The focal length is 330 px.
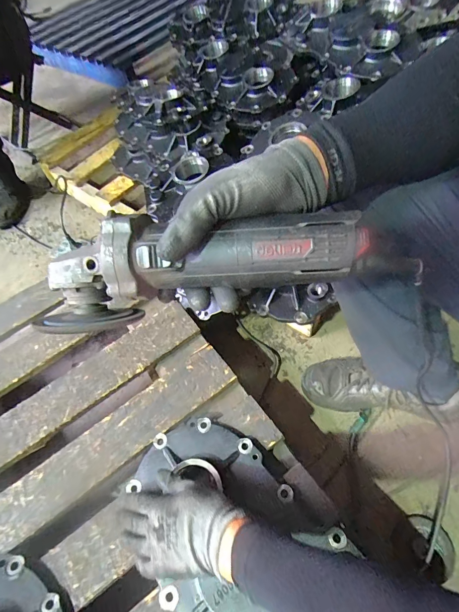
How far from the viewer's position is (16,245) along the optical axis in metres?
1.046

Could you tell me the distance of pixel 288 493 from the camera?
1.541 ft

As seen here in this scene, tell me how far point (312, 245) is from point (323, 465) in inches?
19.82

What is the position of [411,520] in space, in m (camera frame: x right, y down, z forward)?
(0.304, 0.358, 0.553)

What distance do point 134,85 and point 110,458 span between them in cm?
99.2

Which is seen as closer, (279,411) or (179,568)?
(179,568)

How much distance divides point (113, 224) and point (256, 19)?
40.36 inches

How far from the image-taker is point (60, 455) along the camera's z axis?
552mm

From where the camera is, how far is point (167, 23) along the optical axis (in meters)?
1.425

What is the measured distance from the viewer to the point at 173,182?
0.758 meters

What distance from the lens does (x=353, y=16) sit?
2.699 feet

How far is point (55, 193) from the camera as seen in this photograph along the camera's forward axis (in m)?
1.176

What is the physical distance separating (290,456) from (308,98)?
0.790 m

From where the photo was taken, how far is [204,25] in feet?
3.223

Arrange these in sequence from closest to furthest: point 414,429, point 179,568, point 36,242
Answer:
point 179,568, point 414,429, point 36,242

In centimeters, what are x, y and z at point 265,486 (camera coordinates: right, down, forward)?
(5.2, 26.2, 48.0)

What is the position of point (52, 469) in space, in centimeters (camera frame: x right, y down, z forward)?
(-28.9, 26.6, 54.1)

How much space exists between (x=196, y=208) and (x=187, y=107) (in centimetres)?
75.5

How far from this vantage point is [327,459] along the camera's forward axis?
0.616 m

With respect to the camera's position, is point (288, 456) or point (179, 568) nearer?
point (179, 568)

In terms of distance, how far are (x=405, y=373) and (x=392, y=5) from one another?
0.931 meters

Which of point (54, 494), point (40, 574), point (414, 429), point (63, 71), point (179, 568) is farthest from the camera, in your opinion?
point (63, 71)

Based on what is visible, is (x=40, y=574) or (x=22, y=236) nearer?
(x=40, y=574)
